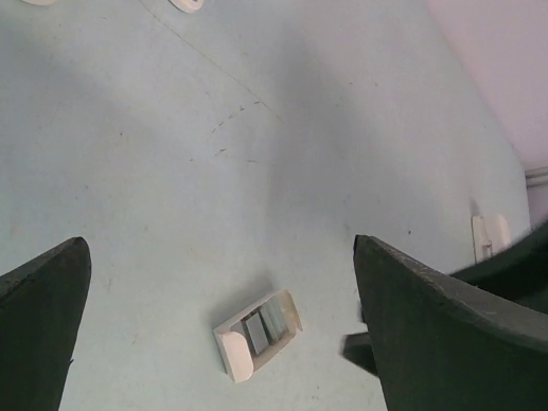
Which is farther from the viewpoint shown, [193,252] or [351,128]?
[351,128]

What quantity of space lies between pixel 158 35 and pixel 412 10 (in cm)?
47.8

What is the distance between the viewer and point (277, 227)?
326 millimetres

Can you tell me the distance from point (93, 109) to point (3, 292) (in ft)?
0.510

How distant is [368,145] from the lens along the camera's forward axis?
18.08 inches

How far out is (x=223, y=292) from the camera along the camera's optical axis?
0.903 feet

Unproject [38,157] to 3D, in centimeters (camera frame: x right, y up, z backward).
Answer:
(-10.9, 2.2, -20.0)

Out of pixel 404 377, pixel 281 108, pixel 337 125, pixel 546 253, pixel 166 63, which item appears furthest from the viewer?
pixel 337 125

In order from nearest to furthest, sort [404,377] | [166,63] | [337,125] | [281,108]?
[404,377], [166,63], [281,108], [337,125]

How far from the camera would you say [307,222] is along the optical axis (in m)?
0.356

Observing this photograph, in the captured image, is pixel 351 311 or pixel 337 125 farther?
pixel 337 125

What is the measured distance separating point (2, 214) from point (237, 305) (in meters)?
0.148

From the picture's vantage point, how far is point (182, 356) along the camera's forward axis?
9.61 inches

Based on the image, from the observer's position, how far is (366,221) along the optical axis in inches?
16.84

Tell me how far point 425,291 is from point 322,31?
1.239ft

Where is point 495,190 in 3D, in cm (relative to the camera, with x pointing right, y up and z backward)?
(35.8, 2.6, -78.2)

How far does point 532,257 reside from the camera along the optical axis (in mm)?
212

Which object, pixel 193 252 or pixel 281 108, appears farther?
pixel 281 108

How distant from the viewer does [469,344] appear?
8.5 centimetres

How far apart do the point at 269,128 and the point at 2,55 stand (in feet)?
0.626

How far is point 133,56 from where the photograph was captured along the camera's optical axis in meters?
0.253

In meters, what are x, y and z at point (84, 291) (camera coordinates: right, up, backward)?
(-0.060, -0.027, -0.139)

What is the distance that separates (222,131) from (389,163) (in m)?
0.243
